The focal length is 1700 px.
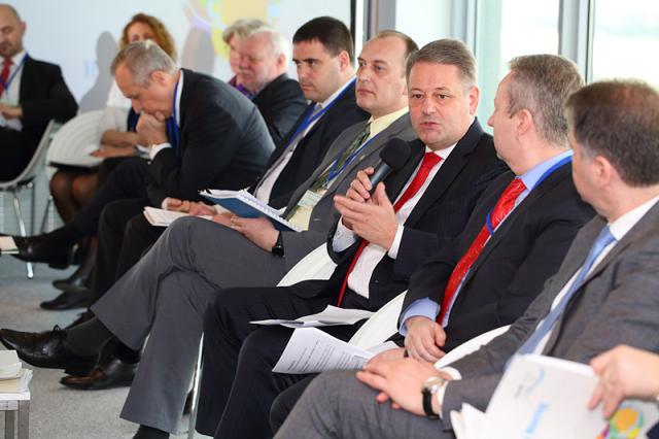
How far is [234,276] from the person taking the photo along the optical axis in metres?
5.83

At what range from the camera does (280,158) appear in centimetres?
710

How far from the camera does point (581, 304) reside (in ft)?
9.98

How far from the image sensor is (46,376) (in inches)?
278

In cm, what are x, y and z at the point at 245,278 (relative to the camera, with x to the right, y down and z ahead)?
(-29, 20, 587)

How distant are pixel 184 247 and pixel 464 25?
312cm

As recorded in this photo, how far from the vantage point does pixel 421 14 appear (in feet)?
28.5

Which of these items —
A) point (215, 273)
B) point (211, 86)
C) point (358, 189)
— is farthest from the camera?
point (211, 86)

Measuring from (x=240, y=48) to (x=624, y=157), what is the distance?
659 centimetres

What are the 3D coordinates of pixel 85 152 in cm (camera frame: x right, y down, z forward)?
(-150, -41, 1046)

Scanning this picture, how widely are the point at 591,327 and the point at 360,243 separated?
2.25 m

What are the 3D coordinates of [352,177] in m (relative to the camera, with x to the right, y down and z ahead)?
(0.08, -0.14, 5.72)

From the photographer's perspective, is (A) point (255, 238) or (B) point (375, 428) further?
(A) point (255, 238)

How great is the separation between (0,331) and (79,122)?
14.7 feet

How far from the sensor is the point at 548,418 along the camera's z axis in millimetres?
2596

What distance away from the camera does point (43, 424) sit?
594 cm

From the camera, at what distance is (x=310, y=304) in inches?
205

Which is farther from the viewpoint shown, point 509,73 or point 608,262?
point 509,73

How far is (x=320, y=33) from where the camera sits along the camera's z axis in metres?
7.11

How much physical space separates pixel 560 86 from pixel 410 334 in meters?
0.68

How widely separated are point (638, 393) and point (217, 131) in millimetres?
4884

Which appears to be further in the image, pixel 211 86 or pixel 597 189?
pixel 211 86

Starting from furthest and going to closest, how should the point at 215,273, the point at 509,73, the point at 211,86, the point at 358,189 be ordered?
1. the point at 211,86
2. the point at 215,273
3. the point at 358,189
4. the point at 509,73
